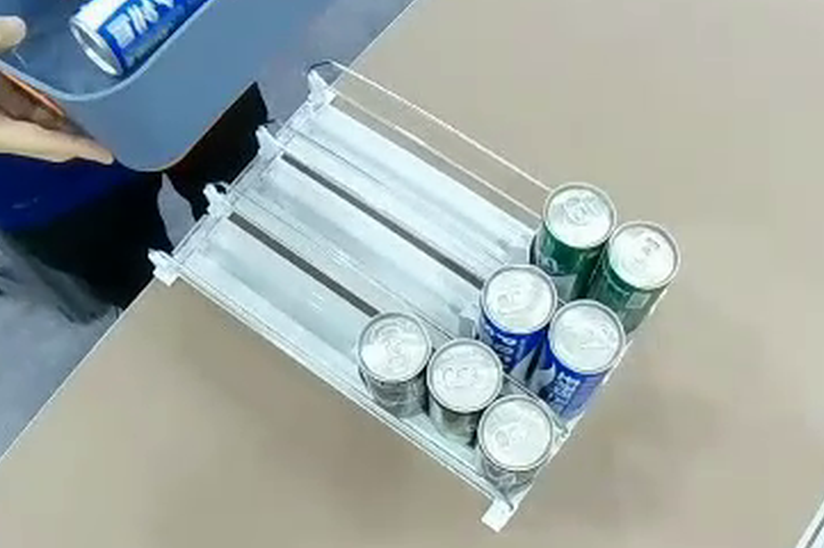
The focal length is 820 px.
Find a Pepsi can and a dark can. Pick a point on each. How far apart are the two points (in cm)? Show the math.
Pepsi can: at (583, 345), depth ≈ 53.1 cm
Dark can: at (642, 259), depth ≈ 54.3 cm
Gap in the image plane ≈ 7.9 cm
Depth gap = 54.3 - 53.1 = 1.2 cm
Distance = √(gap in the image plane² + depth gap²) = √(7.9² + 1.2²) = 8.0 cm
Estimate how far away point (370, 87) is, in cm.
76.6
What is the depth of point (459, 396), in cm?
55.0
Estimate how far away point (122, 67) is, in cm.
48.5
